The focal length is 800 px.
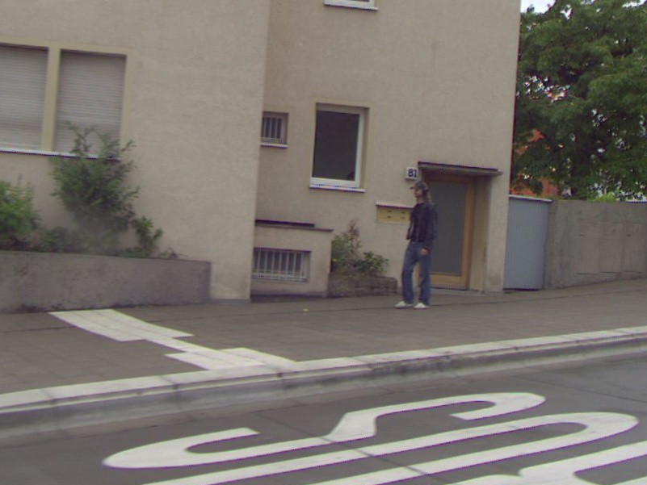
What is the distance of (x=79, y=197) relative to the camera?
1059 centimetres

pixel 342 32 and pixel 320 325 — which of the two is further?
pixel 342 32

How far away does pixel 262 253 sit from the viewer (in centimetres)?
1319

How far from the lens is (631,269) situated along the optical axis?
59.5 ft

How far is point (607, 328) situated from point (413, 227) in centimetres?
336

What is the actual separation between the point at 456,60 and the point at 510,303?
4933 mm

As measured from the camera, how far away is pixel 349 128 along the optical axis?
17.2m

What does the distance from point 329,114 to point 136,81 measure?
636 cm

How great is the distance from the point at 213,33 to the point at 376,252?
5.02 metres

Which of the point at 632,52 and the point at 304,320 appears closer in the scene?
the point at 304,320

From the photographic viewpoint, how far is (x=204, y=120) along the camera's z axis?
1167cm

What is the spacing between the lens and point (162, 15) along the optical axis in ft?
37.6

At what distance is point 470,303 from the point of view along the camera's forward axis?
39.8ft

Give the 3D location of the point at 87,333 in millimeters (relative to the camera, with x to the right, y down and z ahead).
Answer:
(-2516, 944, 8282)

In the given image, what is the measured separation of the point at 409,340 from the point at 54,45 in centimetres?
657

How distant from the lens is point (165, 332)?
333 inches

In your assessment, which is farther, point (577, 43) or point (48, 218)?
point (577, 43)

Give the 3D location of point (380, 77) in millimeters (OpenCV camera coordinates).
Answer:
(1017, -2928, 14745)

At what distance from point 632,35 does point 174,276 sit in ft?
48.4

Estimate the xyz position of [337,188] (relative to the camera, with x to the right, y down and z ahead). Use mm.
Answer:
(215, -960, 14637)

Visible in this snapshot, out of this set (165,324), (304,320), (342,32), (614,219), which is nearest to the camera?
(165,324)

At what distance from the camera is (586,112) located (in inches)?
771

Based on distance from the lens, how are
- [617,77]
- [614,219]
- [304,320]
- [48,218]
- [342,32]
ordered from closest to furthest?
[304,320] < [48,218] < [342,32] < [614,219] < [617,77]
